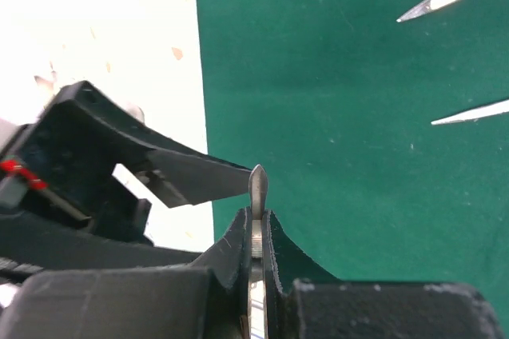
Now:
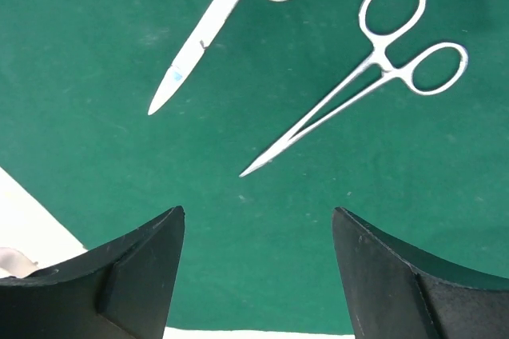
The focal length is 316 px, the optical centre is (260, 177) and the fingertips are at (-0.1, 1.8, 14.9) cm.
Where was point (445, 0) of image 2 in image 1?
out of view
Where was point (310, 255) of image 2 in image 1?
[430, 238]
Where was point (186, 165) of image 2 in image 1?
[382, 92]
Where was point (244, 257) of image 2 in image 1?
[359, 211]
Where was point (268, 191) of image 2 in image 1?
[445, 151]
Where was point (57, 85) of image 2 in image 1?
out of view
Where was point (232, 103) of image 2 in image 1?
[489, 43]
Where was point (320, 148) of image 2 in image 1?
out of view
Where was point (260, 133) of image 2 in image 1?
[489, 87]
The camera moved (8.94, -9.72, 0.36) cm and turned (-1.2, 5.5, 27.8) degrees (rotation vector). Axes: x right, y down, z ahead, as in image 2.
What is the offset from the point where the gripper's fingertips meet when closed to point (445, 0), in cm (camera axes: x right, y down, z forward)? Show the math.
Match in image 1: out of view, so can't triangulate
Depth ≈ 15.1 cm
Right of the camera ≈ 9.0 cm
Down from the camera ≈ -8.6 cm
From the fingertips = (right, down, depth) - fingertips = (9.0, -8.6, 15.1) - (-0.1, 1.8, 14.9) = (9.1, -10.4, 0.2) cm
Would the fingertips close on that exact spot? no
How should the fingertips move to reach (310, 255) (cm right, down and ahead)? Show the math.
Match in image 1: (430, 238)
Lens distortion: small
Corrected for the turn = (430, 238) rotated by (1.2, -5.5, -27.8) degrees = (400, 154)
Parallax in y = 154 - 255 = -101 px
Pixels from centre = 154 - 177 = -23 px
Depth = (focal length × move down - pixels from centre × move ahead) / parallax = (316 × (-9.72) - (-23) × 0.36) / (-101) = (-3071.52 - (-8.28)) / (-101) = -3063.24 / (-101) = 30.3 cm
Right of the camera = (x - centre x) × depth / focal length = (310 - 260) × 30.3 / 316 = 4.8 cm
Down from the camera = (y - centre y) × depth / focal length = (255 - 177) × 30.3 / 316 = 7.5 cm
From the fingertips = (right, down, depth) - fingertips = (4.8, 7.5, 30.3) - (-0.1, 1.8, 14.9) = (4.9, 5.7, 15.4) cm
Would the fingertips close on that exact spot? no
